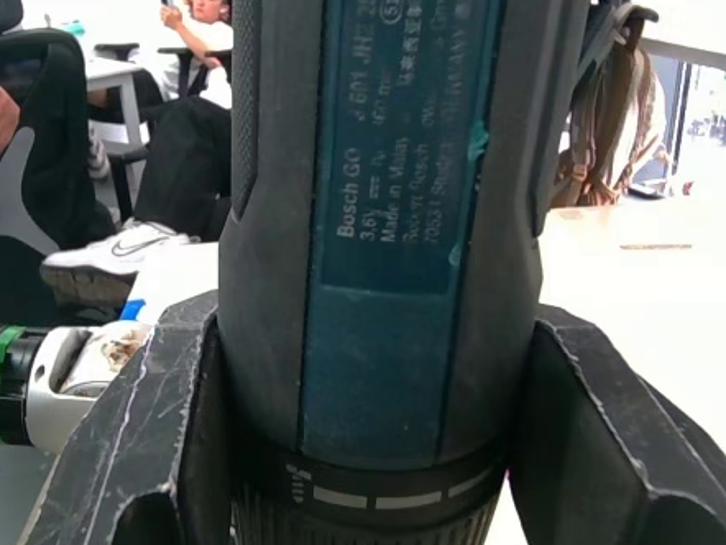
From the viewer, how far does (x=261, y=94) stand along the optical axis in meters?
0.061

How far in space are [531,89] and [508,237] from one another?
1.4cm

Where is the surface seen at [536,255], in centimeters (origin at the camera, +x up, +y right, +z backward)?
(0.2, 1.8, -7.0)

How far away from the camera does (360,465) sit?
7.2 centimetres

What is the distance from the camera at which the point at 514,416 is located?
8.0 cm

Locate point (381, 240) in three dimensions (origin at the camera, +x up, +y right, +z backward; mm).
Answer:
(3, 2, -62)

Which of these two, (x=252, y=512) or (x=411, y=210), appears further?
(x=252, y=512)

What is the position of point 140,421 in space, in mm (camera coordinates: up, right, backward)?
(-14, -21, -61)

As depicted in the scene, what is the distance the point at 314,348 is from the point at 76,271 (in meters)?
1.005

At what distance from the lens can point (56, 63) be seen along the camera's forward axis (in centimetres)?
108.6

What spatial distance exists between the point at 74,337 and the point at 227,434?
0.246 m

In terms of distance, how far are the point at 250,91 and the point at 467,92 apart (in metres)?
0.021

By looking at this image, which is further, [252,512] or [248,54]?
[252,512]

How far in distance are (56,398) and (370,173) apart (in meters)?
0.258

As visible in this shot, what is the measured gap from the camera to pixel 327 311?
6.5 cm

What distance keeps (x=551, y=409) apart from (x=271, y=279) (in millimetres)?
34

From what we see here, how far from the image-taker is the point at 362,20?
56mm

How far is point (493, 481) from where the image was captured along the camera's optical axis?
81 mm

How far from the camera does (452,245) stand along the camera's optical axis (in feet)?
0.206

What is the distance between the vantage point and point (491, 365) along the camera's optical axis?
0.234 ft
